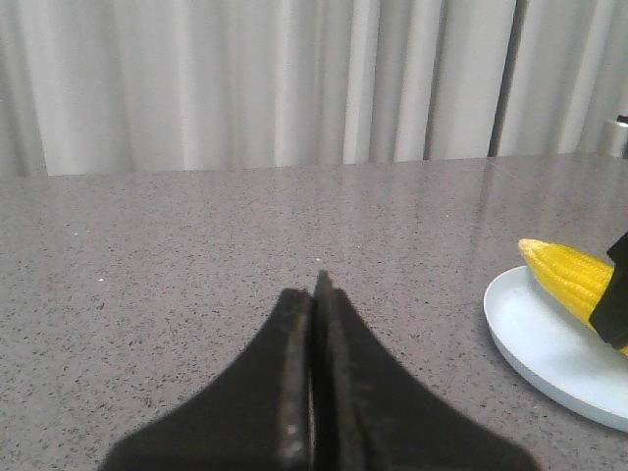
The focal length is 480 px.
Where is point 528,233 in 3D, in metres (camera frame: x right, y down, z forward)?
(0.238, 0.022, 0.540)

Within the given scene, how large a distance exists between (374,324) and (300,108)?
40.4 centimetres

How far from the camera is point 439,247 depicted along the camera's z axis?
505 mm

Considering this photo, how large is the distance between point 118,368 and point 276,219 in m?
0.26

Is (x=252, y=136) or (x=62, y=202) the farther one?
(x=252, y=136)

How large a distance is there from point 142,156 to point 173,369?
1.437ft

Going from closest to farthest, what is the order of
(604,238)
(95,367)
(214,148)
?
1. (95,367)
2. (604,238)
3. (214,148)

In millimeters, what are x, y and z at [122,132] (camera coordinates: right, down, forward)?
(-271, -113, 680)

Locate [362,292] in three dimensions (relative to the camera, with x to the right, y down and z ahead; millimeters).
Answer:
(42, 70, 425)

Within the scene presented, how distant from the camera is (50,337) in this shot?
366mm

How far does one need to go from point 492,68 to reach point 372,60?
19.2 centimetres

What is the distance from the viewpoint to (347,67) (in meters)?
0.69

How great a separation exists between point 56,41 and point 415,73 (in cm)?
48.0

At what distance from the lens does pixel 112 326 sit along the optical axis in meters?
0.38

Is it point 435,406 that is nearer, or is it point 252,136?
point 435,406

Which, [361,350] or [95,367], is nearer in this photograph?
[361,350]

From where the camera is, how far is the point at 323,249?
19.49 inches

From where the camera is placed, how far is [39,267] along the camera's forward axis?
45.4 cm

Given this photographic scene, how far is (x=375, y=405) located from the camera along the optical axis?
0.07 meters

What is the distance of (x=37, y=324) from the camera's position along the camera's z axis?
0.38 meters

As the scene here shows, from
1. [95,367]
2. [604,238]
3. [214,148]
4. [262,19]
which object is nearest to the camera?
[95,367]

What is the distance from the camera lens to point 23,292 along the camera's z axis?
0.42 meters

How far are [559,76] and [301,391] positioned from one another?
848 millimetres
